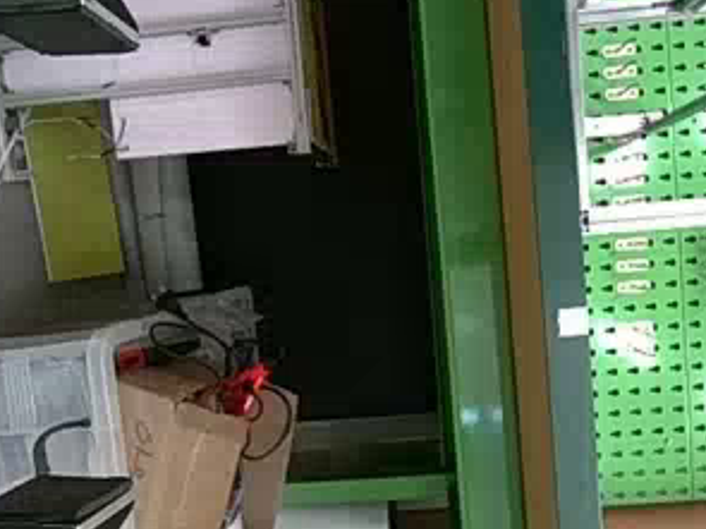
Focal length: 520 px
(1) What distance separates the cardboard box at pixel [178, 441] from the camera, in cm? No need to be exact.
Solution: 70 centimetres
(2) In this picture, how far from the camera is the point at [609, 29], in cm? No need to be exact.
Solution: 114 centimetres
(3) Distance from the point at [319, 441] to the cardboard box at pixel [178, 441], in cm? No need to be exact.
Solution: 69 centimetres
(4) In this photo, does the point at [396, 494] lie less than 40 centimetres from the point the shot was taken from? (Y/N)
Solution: N
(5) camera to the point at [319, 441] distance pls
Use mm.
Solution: 1342 millimetres
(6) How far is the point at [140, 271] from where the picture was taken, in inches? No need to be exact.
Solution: 49 inches
